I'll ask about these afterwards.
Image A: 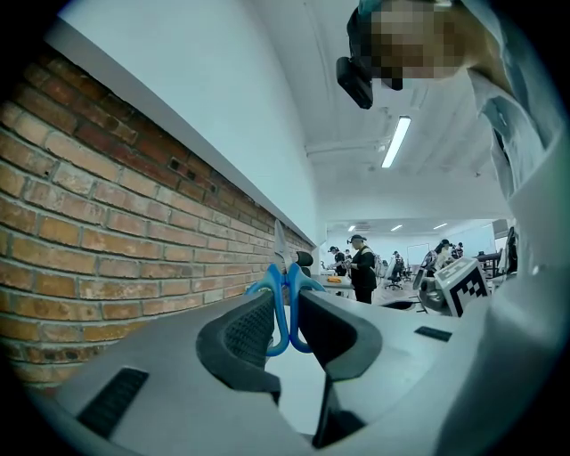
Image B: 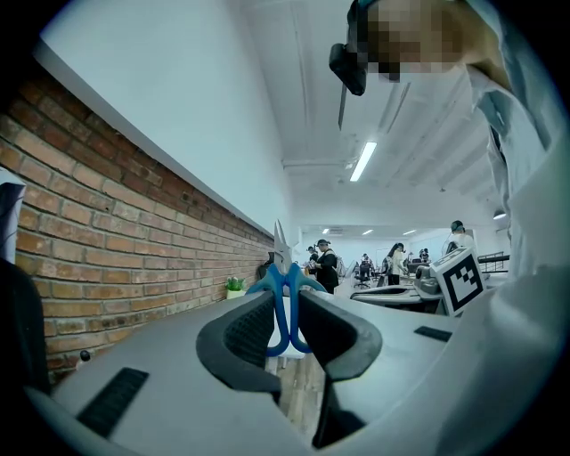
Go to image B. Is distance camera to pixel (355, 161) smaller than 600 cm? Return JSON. {"result": true}
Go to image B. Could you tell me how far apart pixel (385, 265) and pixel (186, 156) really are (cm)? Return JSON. {"result_cm": 362.4}
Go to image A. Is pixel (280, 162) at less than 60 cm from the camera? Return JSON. {"result": false}
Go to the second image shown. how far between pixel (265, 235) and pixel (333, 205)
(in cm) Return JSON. {"result_cm": 258.3}
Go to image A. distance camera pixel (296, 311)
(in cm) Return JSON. {"result_cm": 9.7}
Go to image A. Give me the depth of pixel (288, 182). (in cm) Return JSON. {"result_cm": 115.0}
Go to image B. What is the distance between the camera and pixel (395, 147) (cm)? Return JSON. {"result_cm": 227.7}
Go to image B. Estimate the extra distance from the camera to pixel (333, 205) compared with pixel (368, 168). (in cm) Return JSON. {"result_cm": 72.4}
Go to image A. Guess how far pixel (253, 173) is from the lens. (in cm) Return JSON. {"result_cm": 61.8}
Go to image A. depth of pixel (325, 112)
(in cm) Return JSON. {"result_cm": 174.9}
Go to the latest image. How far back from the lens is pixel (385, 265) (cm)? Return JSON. {"result_cm": 260.6}
